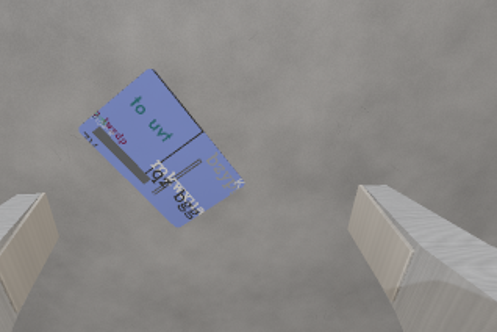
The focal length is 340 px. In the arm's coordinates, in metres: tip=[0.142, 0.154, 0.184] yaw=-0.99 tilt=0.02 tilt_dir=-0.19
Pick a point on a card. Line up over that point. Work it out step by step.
Card: pixel (161, 149)
Where the gripper would land: (198, 121)
Offset right in the picture ≈ -0.022 m
Offset up in the picture ≈ -0.015 m
Picture right, in the arm's axes = (cos(yaw), sin(yaw)) = (cos(-0.99), sin(-0.99)) = (0.549, -0.836)
Picture up, in the arm's axes = (-sin(yaw), cos(yaw)) = (0.836, 0.549)
Move = offset right × picture right + offset up × picture up = -0.022 × (0.549, -0.836) + (-0.015) × (0.836, 0.549) = (-0.025, 0.010) m
New position = tip + move = (0.142, 0.154) + (-0.025, 0.010) = (0.117, 0.164) m
Length of the move = √((-0.025)² + 0.010²) = 0.027 m
Already lined up (within 0.02 m)? 0.027 ≥ 0.02, so no
